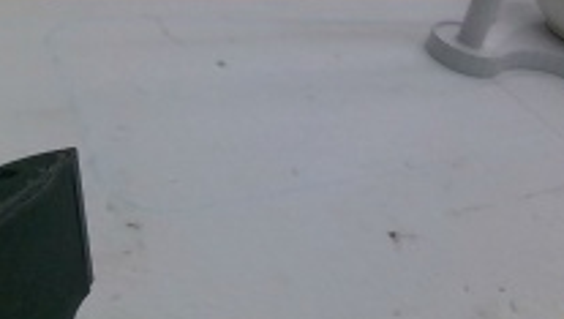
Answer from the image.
more remote of the spot at pixel (407,1) and the spot at pixel (140,64) - The spot at pixel (407,1)
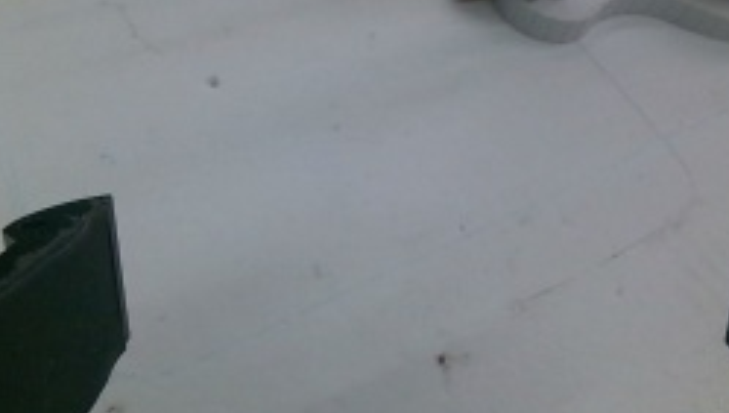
more remote of the spot at pixel (666,133) and the spot at pixel (543,285) - The spot at pixel (666,133)
